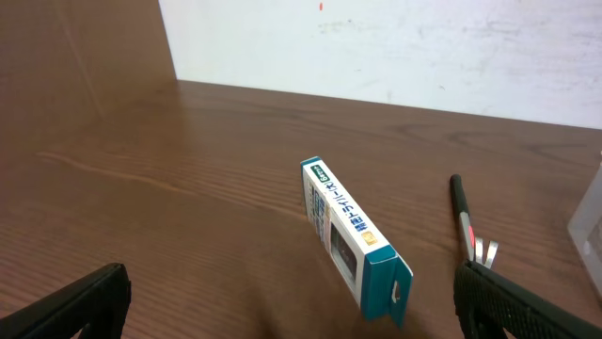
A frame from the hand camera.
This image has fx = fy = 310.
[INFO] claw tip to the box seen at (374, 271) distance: 12.9cm.
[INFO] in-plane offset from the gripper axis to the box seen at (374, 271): Right: 5.0cm, down: 8.2cm.
